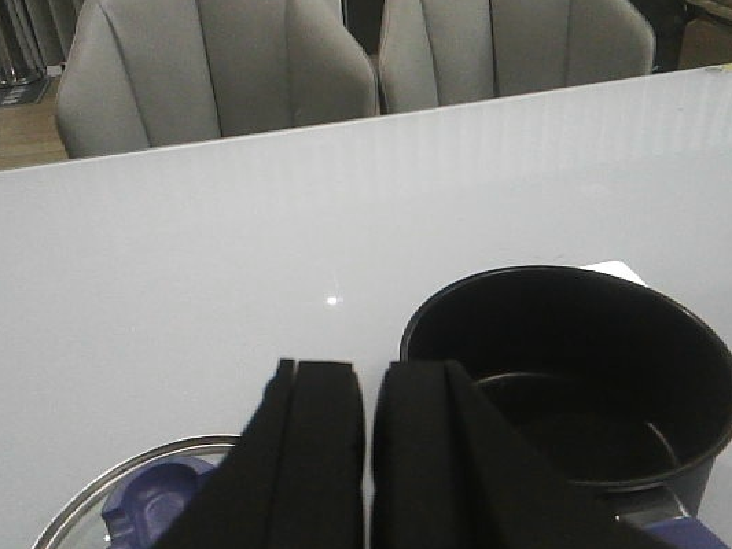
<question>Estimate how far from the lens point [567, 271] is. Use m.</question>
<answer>about 0.415m</answer>
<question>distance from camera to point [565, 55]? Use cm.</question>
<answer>about 119.1cm</answer>
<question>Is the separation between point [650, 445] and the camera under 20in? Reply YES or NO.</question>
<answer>YES</answer>
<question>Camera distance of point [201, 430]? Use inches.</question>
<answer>about 17.7in</answer>
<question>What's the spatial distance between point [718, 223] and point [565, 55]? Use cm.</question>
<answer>about 66.1cm</answer>
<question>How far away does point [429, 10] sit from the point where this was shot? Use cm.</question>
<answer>about 113.8cm</answer>
